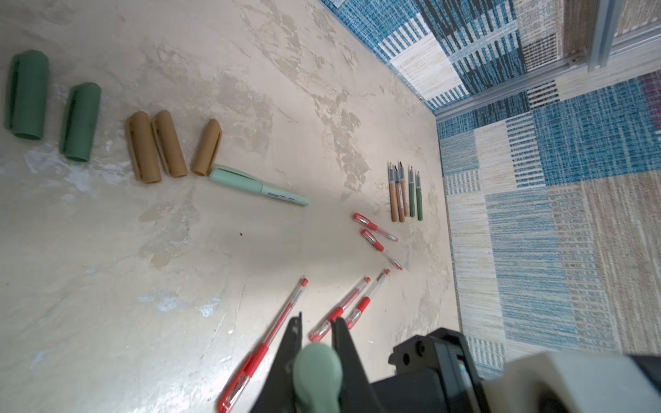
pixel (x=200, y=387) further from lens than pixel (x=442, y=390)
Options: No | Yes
Yes

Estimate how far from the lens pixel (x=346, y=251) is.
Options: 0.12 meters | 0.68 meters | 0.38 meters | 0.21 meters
0.38 meters

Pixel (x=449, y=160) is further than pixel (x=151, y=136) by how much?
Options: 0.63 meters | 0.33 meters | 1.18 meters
0.63 meters

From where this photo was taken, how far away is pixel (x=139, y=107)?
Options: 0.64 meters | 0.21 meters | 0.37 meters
0.21 meters

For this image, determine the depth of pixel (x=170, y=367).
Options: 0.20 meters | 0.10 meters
0.20 meters

